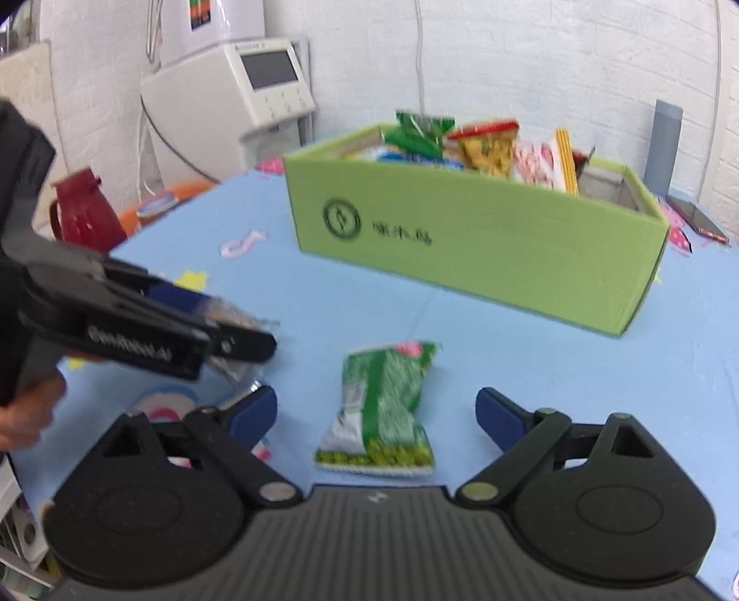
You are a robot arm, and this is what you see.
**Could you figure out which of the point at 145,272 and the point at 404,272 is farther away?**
the point at 404,272

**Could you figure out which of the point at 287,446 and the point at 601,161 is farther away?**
the point at 601,161

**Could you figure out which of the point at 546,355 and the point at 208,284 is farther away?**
the point at 208,284

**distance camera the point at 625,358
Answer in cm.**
19.1 cm

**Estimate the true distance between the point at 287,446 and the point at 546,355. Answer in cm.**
16.3 cm

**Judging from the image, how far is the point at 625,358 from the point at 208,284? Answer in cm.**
33.9 cm

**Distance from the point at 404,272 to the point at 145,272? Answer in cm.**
19.1 cm

